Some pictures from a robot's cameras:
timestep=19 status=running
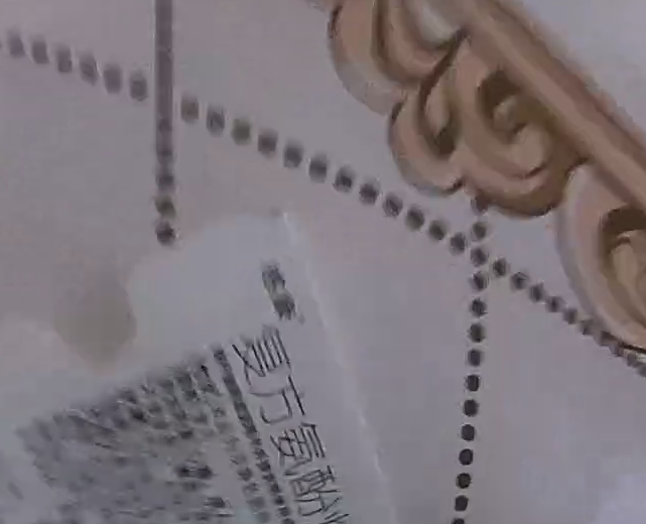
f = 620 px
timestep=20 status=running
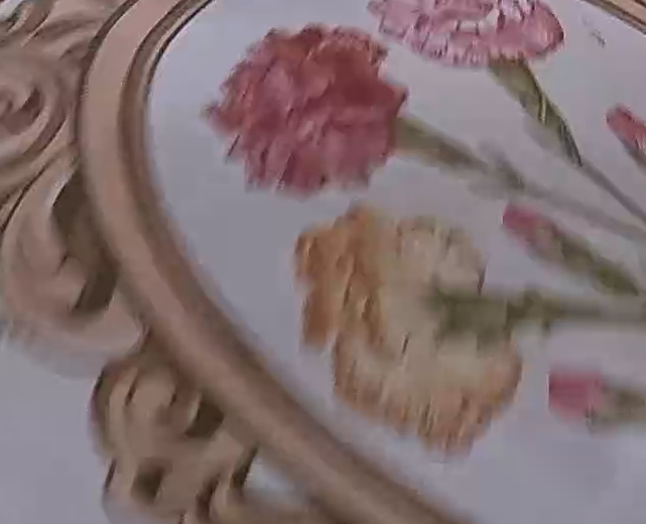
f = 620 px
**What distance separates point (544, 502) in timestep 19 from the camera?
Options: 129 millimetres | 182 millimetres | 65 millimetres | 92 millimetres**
129 millimetres

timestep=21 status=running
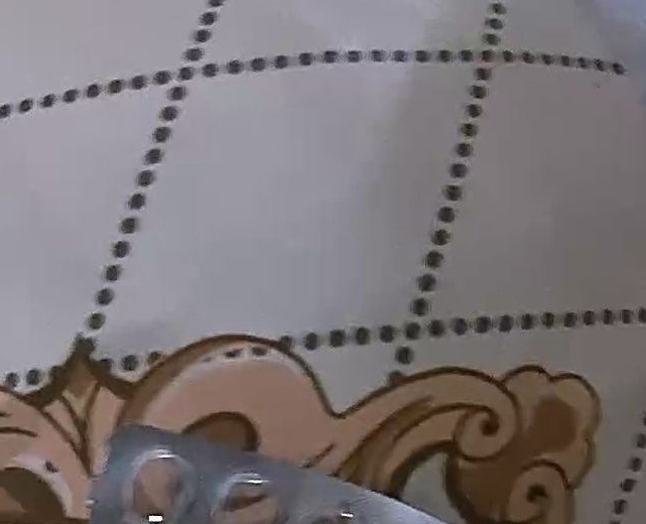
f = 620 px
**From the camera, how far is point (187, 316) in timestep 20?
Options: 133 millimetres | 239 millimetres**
133 millimetres

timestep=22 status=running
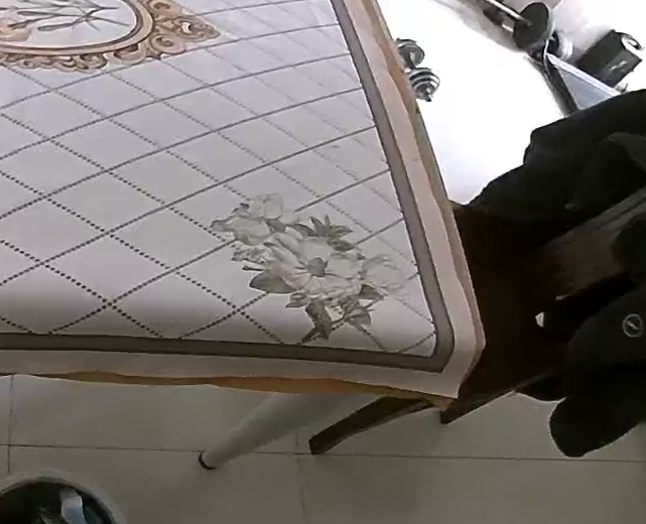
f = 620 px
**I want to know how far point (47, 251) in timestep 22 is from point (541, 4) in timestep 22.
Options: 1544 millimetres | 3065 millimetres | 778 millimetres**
3065 millimetres

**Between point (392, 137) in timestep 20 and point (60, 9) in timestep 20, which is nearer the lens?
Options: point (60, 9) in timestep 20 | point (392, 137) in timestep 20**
point (392, 137) in timestep 20

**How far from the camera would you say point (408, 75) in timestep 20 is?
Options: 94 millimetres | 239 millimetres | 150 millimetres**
150 millimetres

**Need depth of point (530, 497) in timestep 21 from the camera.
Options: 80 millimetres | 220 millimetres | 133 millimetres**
133 millimetres

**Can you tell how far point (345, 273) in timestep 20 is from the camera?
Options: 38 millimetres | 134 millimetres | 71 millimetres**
134 millimetres

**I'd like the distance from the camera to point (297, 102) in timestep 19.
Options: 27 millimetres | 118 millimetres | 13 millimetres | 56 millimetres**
118 millimetres

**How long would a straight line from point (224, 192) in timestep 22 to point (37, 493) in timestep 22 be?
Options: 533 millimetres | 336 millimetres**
533 millimetres

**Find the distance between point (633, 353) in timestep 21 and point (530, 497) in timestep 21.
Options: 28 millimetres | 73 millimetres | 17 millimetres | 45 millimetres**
45 millimetres

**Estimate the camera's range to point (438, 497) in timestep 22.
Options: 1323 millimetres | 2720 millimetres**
1323 millimetres

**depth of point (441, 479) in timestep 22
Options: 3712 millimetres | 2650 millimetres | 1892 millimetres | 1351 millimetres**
1351 millimetres

